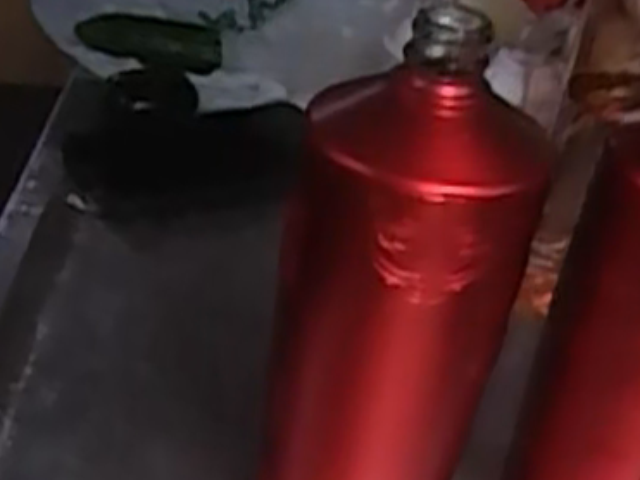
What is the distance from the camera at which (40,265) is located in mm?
630

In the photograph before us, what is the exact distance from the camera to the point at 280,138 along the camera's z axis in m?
0.843

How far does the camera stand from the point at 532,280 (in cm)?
71.8

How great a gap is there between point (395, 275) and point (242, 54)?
0.515m

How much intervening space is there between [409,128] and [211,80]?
18.70 inches

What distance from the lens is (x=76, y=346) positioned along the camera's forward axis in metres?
0.595

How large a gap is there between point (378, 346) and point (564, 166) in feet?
1.034

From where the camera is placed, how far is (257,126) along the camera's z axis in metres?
0.869

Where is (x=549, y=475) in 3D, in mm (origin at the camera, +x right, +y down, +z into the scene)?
(95, 98, 511)

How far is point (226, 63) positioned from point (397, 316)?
52.8 cm

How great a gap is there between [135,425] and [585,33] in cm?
38.3

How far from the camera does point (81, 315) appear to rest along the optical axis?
24.24 inches

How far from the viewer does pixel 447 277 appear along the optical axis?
1.328ft

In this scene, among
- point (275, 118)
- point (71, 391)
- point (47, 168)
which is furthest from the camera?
point (275, 118)

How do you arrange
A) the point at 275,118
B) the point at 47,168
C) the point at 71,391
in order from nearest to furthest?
1. the point at 71,391
2. the point at 47,168
3. the point at 275,118

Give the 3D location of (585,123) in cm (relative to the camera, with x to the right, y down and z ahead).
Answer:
(15.4, -6.7, 73.0)

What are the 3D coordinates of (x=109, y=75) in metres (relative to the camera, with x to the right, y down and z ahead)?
(-0.150, -0.118, 0.862)

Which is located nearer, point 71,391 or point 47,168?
point 71,391

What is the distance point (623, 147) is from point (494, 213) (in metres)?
0.089

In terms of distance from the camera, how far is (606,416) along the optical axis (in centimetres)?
48.4

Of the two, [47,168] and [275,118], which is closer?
[47,168]

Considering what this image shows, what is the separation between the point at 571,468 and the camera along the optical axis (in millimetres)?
501
